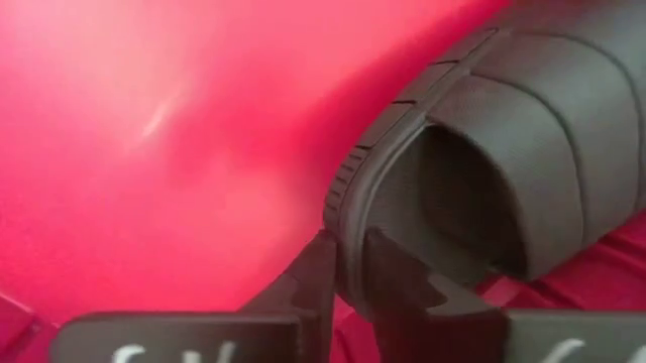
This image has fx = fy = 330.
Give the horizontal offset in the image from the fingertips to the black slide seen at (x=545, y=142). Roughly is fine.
That's 6 centimeters right.

